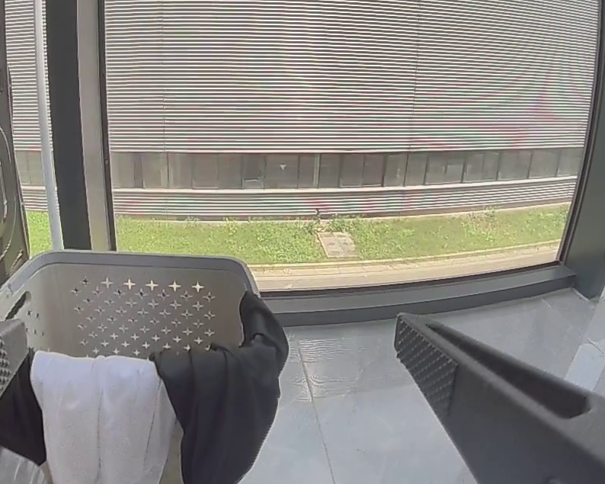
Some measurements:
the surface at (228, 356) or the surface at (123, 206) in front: surface at (228, 356)
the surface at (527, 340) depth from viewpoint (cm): 111
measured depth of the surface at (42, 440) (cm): 45
